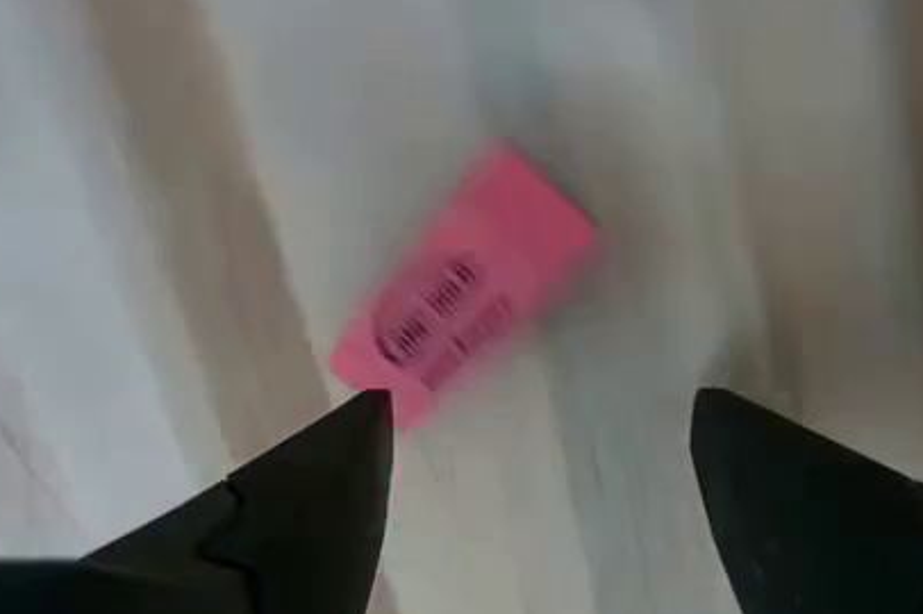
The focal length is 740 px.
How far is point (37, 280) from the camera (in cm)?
16.0
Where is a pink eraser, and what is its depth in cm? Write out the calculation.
Pixel: (508, 244)
Edge pixels: (413, 251), (510, 331)
Size in the image = sqrt((510 - 413)^2 + (331 - 251)^2) = 126 px
Physical size ≈ 1.9 cm
Depth = focal length * physical size / size in the image = 740 * 1.9 / 126 = 11.2 cm
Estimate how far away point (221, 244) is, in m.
0.136
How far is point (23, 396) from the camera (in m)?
0.177
